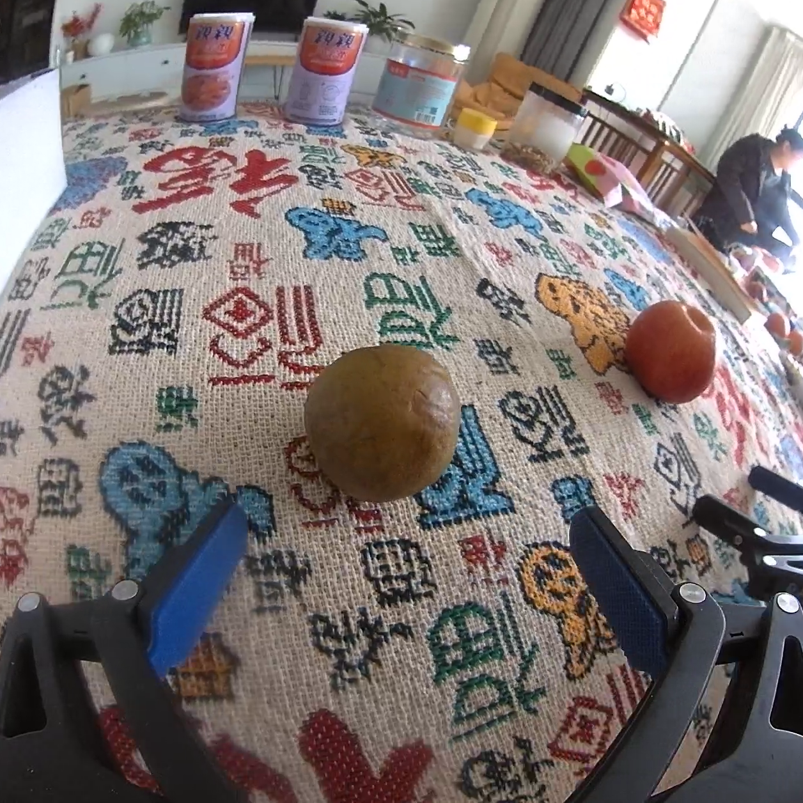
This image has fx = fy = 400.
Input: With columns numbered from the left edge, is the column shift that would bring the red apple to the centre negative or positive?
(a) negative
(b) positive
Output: a
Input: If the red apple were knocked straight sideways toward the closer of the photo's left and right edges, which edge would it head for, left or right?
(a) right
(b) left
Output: a
